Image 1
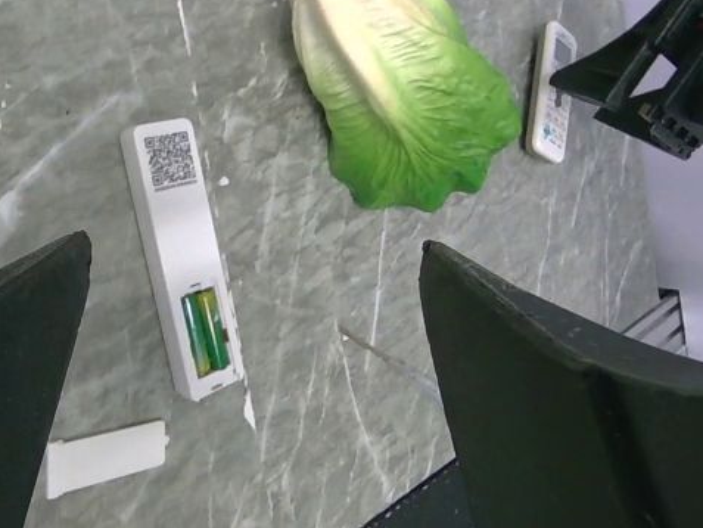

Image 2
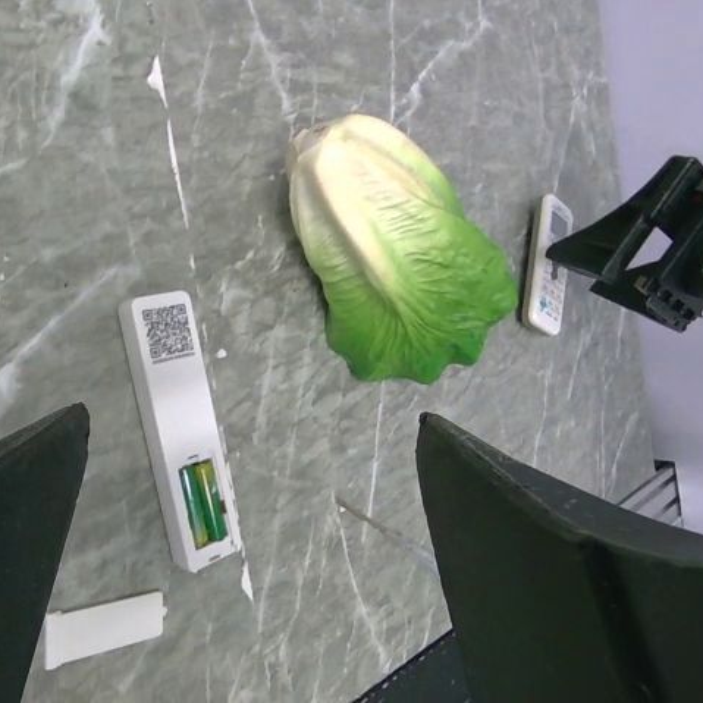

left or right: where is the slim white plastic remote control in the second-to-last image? left
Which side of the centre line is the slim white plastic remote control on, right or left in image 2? left
